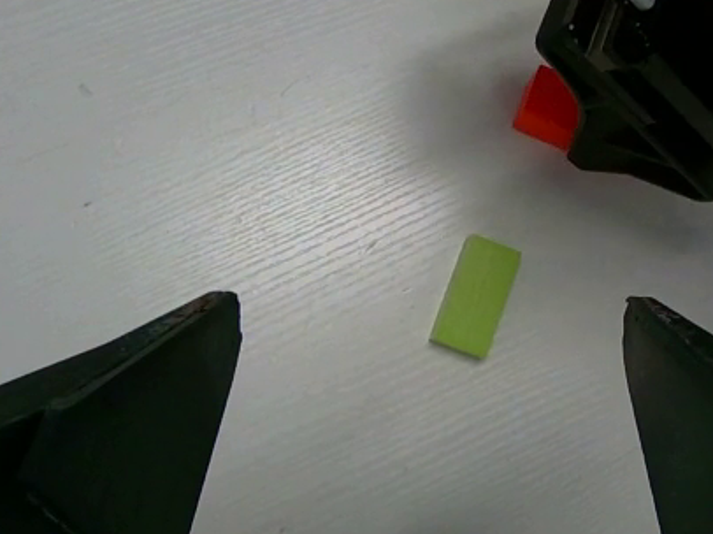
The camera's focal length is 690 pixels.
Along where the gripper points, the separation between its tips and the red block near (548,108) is 16.0 cm.
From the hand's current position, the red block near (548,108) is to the right.
